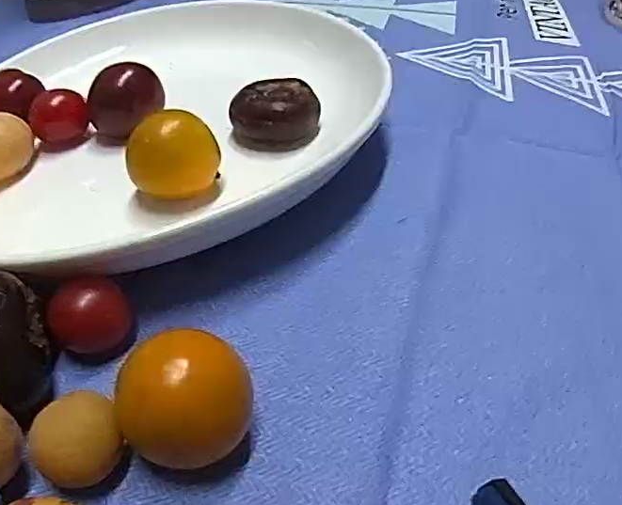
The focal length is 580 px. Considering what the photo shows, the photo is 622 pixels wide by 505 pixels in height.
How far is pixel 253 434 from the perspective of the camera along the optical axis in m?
0.162

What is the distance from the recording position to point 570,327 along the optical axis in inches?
7.37

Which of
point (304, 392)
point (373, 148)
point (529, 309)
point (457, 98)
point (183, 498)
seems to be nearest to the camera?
point (183, 498)

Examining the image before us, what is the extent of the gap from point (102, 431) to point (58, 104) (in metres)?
0.192

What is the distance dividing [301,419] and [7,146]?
199mm

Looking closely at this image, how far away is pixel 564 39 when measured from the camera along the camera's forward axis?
0.397 m

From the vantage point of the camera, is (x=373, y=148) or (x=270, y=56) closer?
(x=373, y=148)

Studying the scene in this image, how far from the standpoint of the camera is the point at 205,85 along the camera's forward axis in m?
0.325

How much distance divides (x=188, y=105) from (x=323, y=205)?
0.372ft

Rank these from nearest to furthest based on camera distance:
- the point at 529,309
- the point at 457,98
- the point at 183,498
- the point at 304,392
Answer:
the point at 183,498, the point at 304,392, the point at 529,309, the point at 457,98

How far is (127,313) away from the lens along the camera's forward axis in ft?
0.604

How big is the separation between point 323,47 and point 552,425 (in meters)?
0.236

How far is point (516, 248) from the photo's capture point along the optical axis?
0.717 ft

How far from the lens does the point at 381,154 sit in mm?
272

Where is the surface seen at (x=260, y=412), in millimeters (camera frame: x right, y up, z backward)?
(-15, -48, -167)

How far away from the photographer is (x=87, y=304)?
0.576ft

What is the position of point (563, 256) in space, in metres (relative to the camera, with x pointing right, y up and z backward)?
(0.100, 0.001, -0.215)

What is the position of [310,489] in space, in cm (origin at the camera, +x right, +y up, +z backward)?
(0.1, -6.4, -14.8)

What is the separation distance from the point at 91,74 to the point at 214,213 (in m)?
0.225

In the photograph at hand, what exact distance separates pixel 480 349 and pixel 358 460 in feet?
0.187

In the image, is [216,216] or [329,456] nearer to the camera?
[329,456]

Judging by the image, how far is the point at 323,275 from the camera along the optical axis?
211 mm

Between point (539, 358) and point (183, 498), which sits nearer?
point (183, 498)
